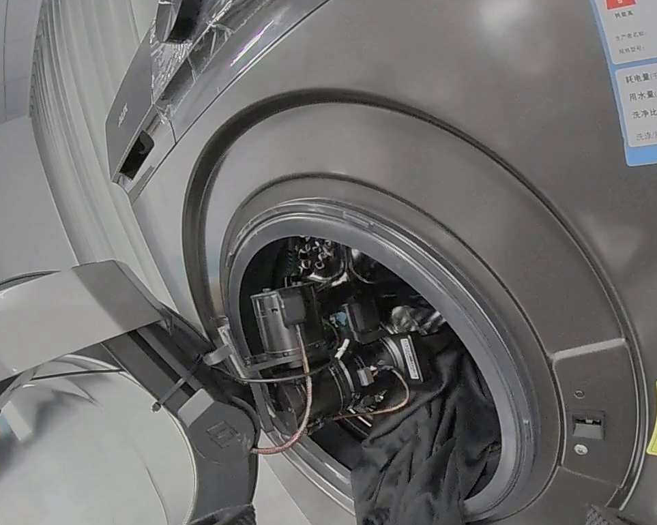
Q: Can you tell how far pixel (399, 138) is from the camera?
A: 18 cm
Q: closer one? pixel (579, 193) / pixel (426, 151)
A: pixel (579, 193)
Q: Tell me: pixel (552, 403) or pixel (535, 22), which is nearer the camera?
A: pixel (535, 22)
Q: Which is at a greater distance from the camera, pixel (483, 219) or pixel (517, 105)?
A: pixel (483, 219)
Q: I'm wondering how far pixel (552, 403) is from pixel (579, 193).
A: 12 cm
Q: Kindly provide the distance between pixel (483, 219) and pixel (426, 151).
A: 4 cm
